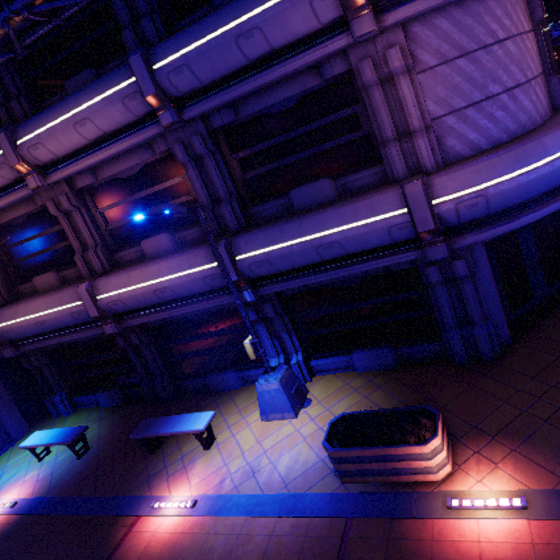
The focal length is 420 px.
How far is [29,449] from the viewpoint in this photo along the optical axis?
47.0 ft

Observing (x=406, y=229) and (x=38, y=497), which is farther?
(x=38, y=497)

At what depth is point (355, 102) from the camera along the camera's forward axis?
901 cm

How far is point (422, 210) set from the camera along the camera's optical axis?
818cm

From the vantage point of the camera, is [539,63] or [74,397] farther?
[74,397]

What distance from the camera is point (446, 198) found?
8.08 m

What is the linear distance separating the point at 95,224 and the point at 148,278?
291 cm

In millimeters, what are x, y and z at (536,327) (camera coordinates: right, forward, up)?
(6374, 10256, -1122)

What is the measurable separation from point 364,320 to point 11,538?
10.1 metres

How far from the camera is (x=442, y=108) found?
8.26 m

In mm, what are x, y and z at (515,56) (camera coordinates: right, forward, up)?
(5018, 8182, 4770)

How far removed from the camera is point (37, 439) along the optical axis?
14.2 metres

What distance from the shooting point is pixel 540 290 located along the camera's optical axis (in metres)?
10.4

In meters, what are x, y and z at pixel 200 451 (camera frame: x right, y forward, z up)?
(-1.96, 11.43, -4.25)

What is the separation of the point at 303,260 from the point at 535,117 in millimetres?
6054

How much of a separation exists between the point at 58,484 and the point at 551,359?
1315 cm

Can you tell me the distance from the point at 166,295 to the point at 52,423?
875 centimetres

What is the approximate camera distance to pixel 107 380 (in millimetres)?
16232

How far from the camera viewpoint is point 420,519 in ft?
23.7

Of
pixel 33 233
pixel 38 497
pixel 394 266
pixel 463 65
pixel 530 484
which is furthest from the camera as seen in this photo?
pixel 33 233

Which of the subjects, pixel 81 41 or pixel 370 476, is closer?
pixel 370 476

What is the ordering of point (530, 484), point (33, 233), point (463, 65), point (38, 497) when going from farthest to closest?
point (33, 233)
point (38, 497)
point (463, 65)
point (530, 484)

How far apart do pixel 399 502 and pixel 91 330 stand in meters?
10.4
